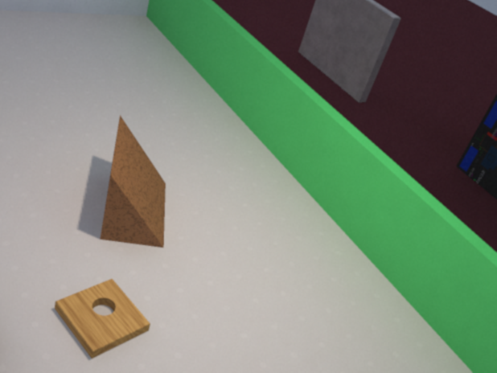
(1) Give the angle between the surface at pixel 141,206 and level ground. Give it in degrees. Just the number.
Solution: 51
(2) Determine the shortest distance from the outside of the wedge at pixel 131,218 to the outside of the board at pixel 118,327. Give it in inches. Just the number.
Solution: 3
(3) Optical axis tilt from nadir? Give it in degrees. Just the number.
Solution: 56
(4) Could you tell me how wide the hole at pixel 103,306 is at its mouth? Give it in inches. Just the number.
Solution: 1
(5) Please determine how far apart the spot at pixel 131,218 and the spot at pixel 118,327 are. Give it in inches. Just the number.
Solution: 5
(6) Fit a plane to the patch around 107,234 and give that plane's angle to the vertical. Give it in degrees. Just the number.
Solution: 0
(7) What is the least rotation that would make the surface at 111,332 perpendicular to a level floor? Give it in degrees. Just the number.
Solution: 90
